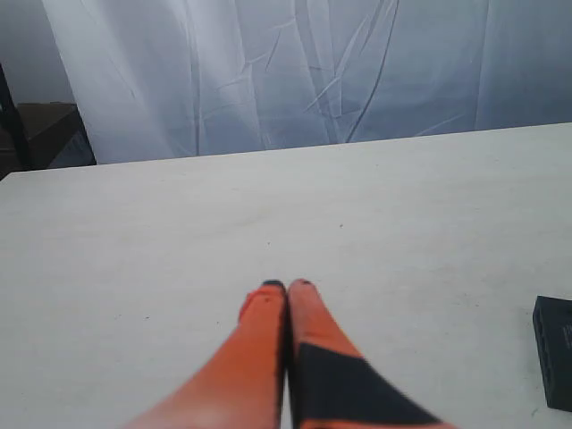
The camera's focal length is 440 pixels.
What left-right shift would put the TCP in line with the box at pixel (556, 351)?
Answer: 18.2 centimetres to the right
Need the vertical delta between the gripper's pointing axis and the box at pixel (556, 351) in gripper coordinates.
Answer: 13.3 centimetres down
Along the tool's pointing axis, how far past the tip is the box at pixel (556, 351)?
Answer: around 14.4 centimetres
